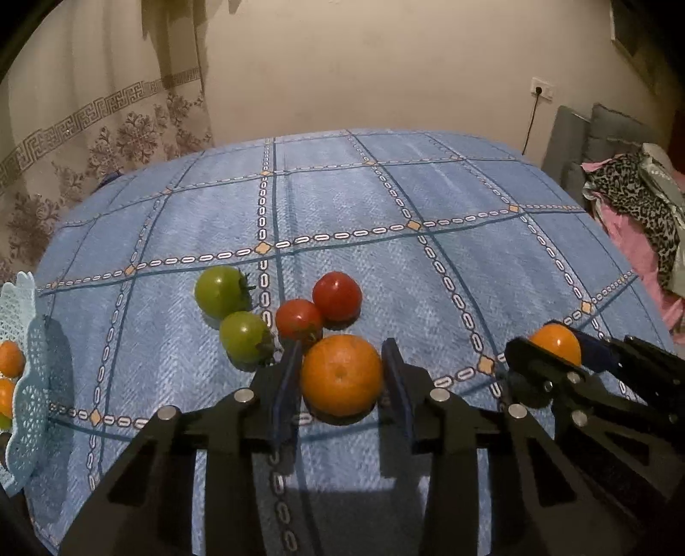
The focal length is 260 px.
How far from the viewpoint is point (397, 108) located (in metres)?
0.885

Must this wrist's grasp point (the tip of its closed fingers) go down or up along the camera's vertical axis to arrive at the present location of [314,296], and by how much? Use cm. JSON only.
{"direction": "up", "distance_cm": 2.6}

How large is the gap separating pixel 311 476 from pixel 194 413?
0.221 feet

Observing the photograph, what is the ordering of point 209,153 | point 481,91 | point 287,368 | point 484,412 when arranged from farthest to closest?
point 481,91 > point 209,153 > point 287,368 > point 484,412

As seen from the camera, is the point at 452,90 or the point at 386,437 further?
the point at 452,90

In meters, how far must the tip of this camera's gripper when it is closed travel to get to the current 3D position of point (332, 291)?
0.034

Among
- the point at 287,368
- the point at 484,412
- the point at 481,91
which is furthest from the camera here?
the point at 481,91

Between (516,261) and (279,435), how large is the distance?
21.8cm

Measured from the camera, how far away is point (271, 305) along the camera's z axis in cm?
16.7

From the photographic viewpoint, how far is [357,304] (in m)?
0.154

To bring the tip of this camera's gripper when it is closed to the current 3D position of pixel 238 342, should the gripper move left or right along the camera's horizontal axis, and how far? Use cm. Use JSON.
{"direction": "left", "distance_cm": 5.2}

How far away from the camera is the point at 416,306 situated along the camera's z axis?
16.6 cm

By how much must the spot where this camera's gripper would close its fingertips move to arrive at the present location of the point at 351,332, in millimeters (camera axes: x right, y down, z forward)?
(7, -4, 24)

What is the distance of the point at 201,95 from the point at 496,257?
41.37 inches

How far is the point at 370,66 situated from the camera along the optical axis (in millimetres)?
746

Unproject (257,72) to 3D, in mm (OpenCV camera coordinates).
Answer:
(-301, -766, 705)

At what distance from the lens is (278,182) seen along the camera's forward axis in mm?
265

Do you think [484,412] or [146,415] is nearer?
[484,412]

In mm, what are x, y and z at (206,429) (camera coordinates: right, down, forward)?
(-41, 46, 64)

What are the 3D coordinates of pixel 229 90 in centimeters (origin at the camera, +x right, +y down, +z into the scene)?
(-41.4, -71.8, 73.1)

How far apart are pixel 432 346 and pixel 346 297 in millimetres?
60

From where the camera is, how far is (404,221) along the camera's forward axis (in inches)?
8.74

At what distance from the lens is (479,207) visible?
0.779ft

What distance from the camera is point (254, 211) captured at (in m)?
0.229

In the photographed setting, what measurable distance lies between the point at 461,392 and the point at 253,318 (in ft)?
0.400

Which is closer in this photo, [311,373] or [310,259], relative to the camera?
[311,373]

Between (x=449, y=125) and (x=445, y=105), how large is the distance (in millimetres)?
100
